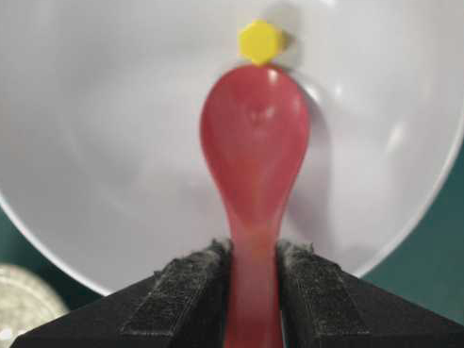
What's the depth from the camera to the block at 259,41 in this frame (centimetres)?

roughly 21.7 centimetres

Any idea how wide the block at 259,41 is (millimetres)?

roughly 16 millimetres

